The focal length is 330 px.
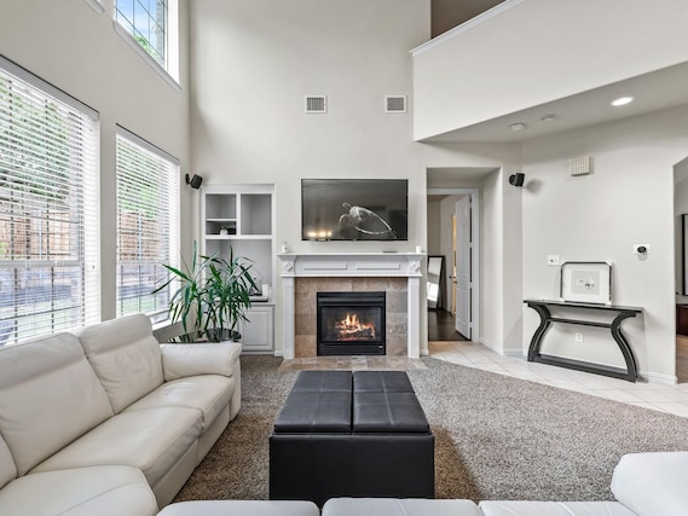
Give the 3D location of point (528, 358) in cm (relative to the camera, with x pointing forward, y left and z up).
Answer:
(405, -233, -126)

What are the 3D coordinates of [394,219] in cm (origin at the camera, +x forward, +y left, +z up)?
(439, -70, 52)

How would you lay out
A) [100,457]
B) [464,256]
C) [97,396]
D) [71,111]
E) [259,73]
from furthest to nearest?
[464,256] → [259,73] → [71,111] → [97,396] → [100,457]

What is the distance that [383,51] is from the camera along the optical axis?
438 cm

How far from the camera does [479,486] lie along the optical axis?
72.8 inches

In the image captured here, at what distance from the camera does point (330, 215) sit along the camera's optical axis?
4400 millimetres

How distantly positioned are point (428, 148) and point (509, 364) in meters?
2.98

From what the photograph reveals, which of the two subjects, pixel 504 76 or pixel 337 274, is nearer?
pixel 504 76

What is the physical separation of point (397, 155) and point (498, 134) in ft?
4.24

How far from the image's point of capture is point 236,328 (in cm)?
443

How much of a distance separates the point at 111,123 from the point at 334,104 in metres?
2.59

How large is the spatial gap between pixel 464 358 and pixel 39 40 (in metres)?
4.97

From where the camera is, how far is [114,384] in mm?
1995

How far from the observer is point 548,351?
4058 millimetres

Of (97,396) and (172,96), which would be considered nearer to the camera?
(97,396)

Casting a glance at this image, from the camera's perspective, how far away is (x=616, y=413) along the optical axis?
8.87ft

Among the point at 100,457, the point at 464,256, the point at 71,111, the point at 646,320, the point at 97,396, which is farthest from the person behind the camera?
the point at 464,256

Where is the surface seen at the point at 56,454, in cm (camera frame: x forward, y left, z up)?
(151, 129, -89)

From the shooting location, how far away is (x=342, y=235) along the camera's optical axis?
4412mm

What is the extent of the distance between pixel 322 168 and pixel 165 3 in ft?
9.05

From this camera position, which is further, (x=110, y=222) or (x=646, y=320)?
(x=646, y=320)

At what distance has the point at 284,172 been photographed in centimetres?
444

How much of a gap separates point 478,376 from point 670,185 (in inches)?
112
